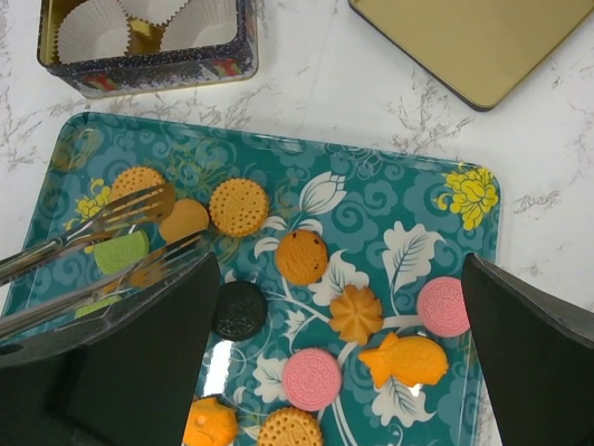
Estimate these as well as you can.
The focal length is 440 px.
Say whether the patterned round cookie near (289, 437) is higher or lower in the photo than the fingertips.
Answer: lower
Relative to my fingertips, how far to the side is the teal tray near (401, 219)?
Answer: right by 0.050 m
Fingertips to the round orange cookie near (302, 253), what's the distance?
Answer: 0.196 m
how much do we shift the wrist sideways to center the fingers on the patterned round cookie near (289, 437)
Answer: left by 0.036 m
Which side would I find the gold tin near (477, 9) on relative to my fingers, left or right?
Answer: right
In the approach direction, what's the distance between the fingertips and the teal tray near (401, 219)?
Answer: 0.138 m
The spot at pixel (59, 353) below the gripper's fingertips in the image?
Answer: yes
